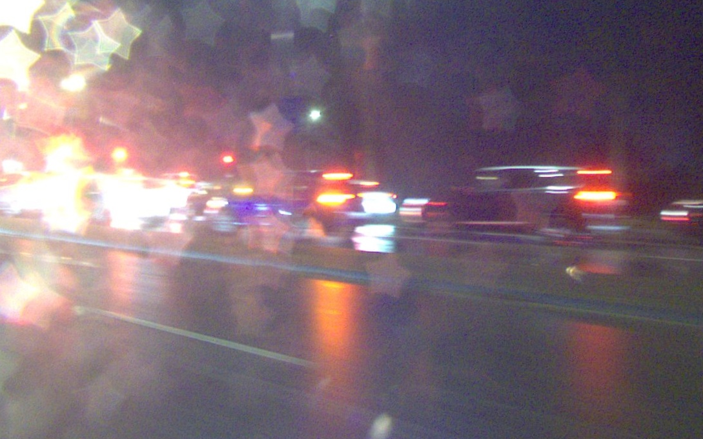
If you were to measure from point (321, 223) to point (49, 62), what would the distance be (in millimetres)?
32449

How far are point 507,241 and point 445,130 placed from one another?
47586 millimetres

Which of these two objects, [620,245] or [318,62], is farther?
[318,62]

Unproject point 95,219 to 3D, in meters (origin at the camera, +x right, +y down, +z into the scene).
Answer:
(-7.27, -0.01, 17.88)

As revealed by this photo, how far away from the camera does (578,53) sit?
21283 millimetres

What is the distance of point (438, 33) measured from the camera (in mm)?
28744

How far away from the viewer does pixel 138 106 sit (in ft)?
136

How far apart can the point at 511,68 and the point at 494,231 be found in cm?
2597

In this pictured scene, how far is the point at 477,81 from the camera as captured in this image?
38486 millimetres

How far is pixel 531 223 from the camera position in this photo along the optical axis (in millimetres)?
14051

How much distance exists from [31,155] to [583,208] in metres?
35.8

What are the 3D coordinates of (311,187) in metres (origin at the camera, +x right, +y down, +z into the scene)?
(-0.87, -0.67, 13.87)

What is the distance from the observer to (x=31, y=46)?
1498 inches

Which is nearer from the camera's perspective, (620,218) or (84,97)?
(620,218)

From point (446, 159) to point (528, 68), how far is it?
23.2m

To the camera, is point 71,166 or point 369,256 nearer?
point 369,256

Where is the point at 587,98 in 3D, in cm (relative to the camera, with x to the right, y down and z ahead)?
(809, -408, 2261)

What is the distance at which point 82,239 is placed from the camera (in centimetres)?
1359

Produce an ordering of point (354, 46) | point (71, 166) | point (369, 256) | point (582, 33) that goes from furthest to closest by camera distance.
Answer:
1. point (71, 166)
2. point (354, 46)
3. point (582, 33)
4. point (369, 256)

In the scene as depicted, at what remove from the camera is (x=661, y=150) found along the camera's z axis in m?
30.3

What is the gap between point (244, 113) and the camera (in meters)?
47.2

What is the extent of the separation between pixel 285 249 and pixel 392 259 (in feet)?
7.80

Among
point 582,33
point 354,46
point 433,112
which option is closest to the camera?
point 582,33
